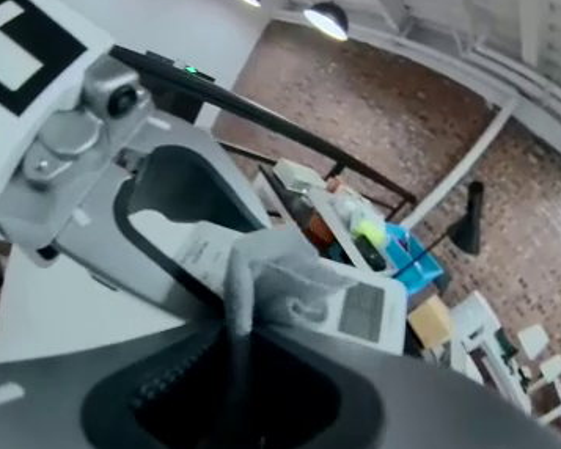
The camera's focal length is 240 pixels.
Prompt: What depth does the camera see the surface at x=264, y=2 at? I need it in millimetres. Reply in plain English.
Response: Looking through the camera, the surface at x=264, y=2 is about 4368 millimetres away.

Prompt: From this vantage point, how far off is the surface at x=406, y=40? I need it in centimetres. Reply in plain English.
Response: The surface at x=406, y=40 sits 242.0 centimetres from the camera.

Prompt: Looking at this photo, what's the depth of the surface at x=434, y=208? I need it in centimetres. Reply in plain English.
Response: The surface at x=434, y=208 lies at roughly 241.1 centimetres from the camera.

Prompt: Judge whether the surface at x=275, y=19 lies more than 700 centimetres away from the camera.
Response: no

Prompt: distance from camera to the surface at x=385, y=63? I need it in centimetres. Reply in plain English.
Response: The surface at x=385, y=63 lies at roughly 283.8 centimetres from the camera.

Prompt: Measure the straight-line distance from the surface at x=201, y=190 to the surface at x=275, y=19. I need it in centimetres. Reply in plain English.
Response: The distance of the surface at x=201, y=190 from the surface at x=275, y=19 is about 674.5 centimetres.

